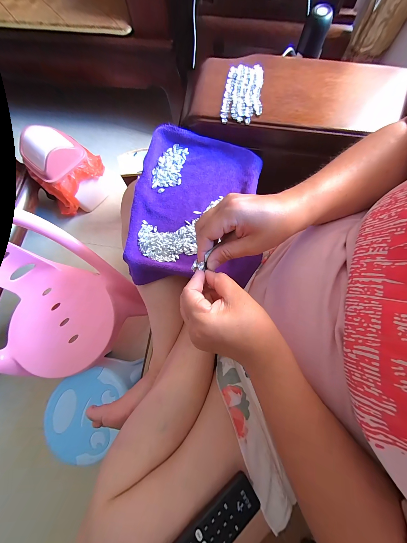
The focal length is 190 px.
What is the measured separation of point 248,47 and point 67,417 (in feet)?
4.617

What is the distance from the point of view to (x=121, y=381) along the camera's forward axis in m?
0.629

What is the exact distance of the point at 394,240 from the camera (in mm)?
156

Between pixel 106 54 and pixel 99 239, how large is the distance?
771 millimetres

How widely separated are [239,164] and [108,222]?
34.40 inches

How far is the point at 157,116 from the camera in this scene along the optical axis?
1103 mm

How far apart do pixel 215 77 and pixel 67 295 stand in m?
0.720

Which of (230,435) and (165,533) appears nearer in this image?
(165,533)

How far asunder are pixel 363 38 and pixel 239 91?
46.41 inches

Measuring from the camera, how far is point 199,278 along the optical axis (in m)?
0.223

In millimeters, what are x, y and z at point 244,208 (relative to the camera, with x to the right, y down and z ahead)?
(42, -63, 196)

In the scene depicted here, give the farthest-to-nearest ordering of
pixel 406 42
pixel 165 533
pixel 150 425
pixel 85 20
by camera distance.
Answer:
pixel 406 42, pixel 85 20, pixel 150 425, pixel 165 533

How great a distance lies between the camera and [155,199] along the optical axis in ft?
1.092

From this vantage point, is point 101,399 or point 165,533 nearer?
point 165,533

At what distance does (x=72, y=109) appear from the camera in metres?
1.109

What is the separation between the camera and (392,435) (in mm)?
134

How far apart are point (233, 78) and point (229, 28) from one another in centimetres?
63.2

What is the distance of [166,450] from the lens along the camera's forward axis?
258 mm

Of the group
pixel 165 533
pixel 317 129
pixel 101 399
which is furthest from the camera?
pixel 101 399

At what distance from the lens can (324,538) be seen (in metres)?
0.162

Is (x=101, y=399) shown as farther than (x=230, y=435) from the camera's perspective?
Yes

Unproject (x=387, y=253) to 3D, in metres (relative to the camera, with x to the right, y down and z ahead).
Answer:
(0.150, -0.015, 0.158)

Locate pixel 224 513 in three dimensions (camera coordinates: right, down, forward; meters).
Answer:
(0.022, 0.260, 0.209)
